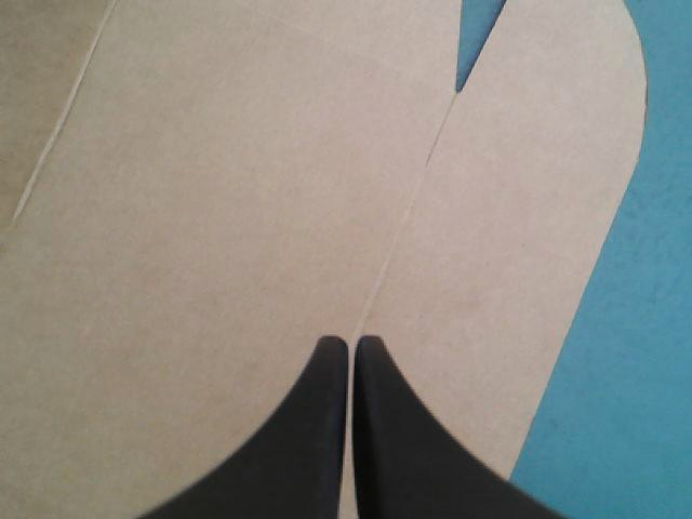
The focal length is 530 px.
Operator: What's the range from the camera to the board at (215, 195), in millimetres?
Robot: 281
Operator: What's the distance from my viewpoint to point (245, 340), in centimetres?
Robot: 28
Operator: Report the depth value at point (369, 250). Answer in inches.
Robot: 11
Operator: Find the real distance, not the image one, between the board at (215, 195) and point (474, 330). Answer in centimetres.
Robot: 15
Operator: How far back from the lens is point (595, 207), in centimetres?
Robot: 28
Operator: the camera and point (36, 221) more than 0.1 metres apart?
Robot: Yep.
